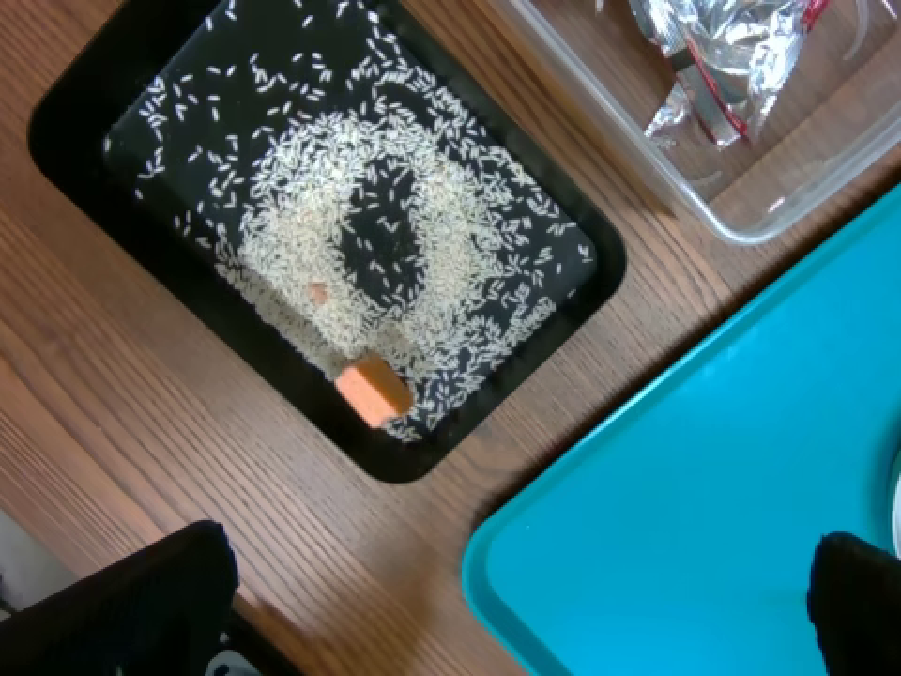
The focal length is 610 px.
Prompt: The gripper needs to line up with the orange cube at pixel 374,391; what side-to-side move does that take, in metres? Return JSON. Count right as positive.
Response: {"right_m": -0.079}

Prompt: Could you tell me the side and height adjustment to line the gripper up with the black tray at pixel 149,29, in metres? Return JSON. Count right and up as positive.
Response: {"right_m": -0.191, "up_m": 0.079}

Prompt: Would a 0.5 meters advance of the TCP along its approach vector fall short of the orange cube at pixel 374,391? Return JSON.
Response: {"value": false}

